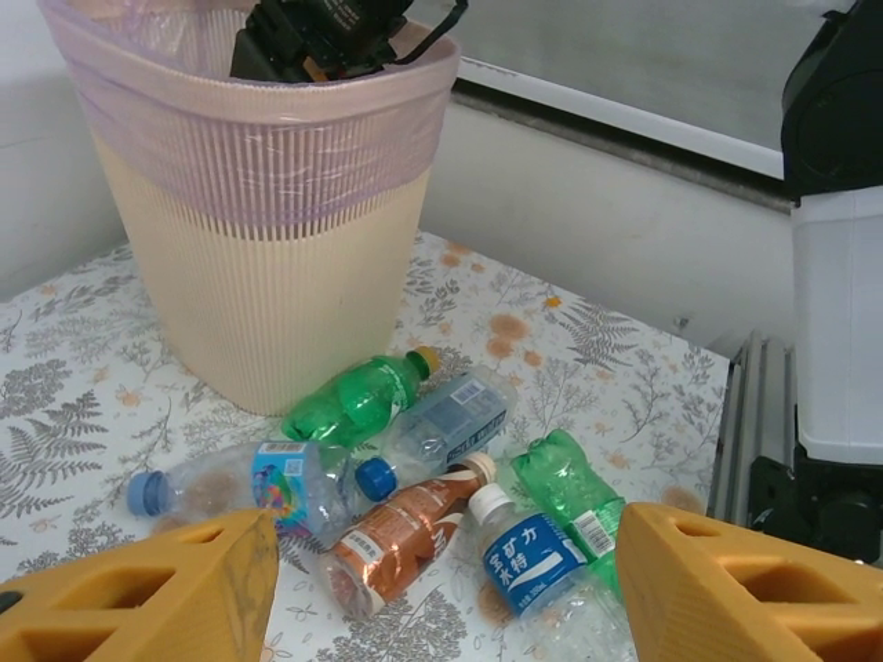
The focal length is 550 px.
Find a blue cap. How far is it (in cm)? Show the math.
Location: (375, 476)
Endpoints: (360, 488), (392, 472)
Apparent span = √((392 - 360)² + (488 - 472)²) = 36 px
Real span ≈ 3.0 cm
Depth = focal length · real span / apparent span = 550 · 3.0 / 36 = 45.8 cm
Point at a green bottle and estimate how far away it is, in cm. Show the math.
Location: (353, 407)
Endpoints: (345, 372), (383, 428)
Apparent span = √((383 - 345)² + (428 - 372)²) = 68 px
Real span ≈ 6.0 cm
Depth = focal length · real span / apparent span = 550 · 6.0 / 68 = 48.5 cm
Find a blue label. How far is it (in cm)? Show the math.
Location: (534, 552)
Endpoints: (497, 585), (564, 533)
Apparent span = √((564 - 497)² + (585 - 533)²) = 85 px
Real span ≈ 6.0 cm
Depth = focal length · real span / apparent span = 550 · 6.0 / 85 = 38.8 cm
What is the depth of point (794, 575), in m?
0.07
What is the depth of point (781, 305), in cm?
73.9
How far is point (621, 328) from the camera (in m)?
0.68
